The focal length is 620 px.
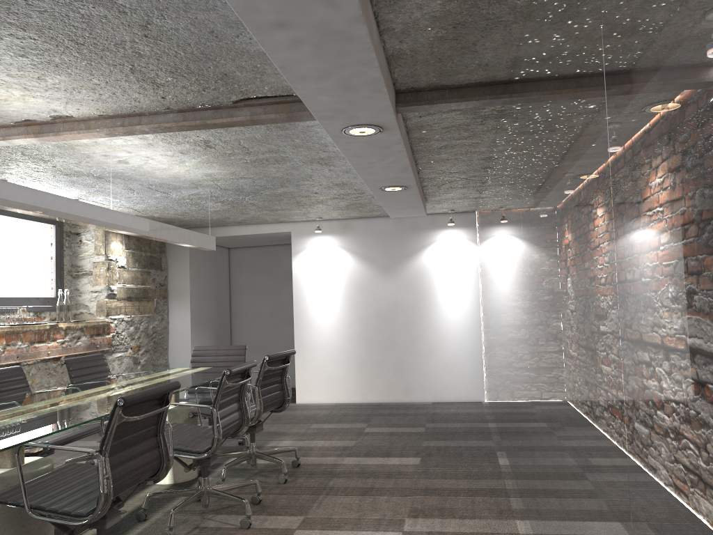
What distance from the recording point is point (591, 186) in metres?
1.31

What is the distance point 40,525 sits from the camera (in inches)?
104

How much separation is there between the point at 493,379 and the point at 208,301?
428cm

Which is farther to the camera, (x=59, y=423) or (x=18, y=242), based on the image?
(x=18, y=242)

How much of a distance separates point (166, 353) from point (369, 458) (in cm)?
378

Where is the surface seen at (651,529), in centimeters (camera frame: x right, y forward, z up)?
(48, 100, -43)

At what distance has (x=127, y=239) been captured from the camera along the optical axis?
668 cm

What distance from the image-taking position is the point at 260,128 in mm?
3479

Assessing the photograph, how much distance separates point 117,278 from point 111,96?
12.9ft

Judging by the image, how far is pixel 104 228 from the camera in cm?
355

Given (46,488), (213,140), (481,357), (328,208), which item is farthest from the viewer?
(481,357)

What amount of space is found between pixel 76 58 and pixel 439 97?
5.15 feet

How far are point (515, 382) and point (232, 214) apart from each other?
13.9 feet

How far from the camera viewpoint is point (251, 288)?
8.83 meters

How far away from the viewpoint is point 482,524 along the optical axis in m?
3.15

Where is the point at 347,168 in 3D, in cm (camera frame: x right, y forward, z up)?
(-6, 460, 73)

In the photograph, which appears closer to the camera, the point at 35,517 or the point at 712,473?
the point at 712,473

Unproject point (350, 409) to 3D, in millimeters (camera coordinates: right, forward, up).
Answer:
(-64, 6695, -1544)

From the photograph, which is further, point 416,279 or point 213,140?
point 416,279

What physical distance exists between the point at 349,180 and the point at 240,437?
2.22 metres

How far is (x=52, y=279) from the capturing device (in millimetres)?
6006

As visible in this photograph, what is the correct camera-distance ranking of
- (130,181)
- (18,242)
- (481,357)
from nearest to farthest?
(130,181) → (18,242) → (481,357)

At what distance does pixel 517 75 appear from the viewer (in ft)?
8.31
